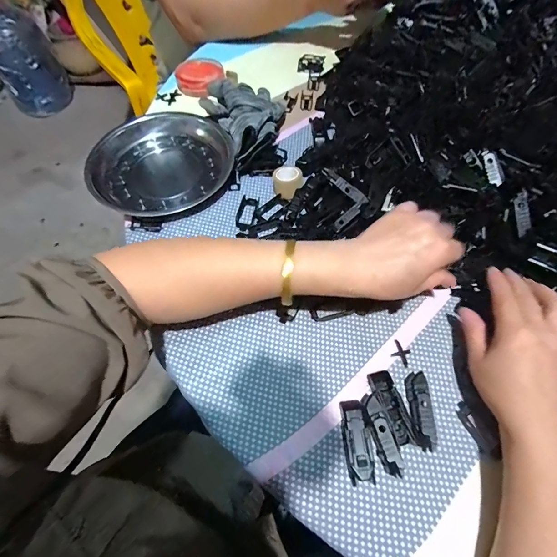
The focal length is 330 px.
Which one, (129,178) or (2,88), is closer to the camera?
(129,178)

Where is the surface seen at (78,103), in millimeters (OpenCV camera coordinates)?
(-1206, -1055, 2066)

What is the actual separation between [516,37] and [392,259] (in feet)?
1.552

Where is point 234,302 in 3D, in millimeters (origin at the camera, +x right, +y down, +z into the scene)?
(-39, 22, 299)

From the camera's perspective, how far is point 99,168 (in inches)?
17.50

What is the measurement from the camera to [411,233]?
275 mm

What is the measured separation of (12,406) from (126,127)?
0.416 meters

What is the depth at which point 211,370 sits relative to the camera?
325 mm

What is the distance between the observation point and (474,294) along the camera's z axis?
0.358 m

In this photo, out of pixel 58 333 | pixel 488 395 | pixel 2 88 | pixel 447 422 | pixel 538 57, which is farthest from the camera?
pixel 2 88

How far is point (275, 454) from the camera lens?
0.287 meters

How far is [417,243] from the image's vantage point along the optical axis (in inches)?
10.62

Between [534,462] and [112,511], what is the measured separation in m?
0.304

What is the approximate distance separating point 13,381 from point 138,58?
145.6 centimetres

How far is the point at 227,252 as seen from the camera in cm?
28.9

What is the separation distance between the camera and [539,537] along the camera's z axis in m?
0.213

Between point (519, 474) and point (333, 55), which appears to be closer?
point (519, 474)

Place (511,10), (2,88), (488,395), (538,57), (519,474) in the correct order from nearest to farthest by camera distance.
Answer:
1. (519,474)
2. (488,395)
3. (538,57)
4. (511,10)
5. (2,88)

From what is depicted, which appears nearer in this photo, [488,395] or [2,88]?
[488,395]

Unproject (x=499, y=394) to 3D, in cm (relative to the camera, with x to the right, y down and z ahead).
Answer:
(18.1, 9.5, 26.4)

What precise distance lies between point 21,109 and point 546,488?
260.3cm

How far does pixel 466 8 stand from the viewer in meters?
0.537

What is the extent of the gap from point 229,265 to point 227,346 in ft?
0.311
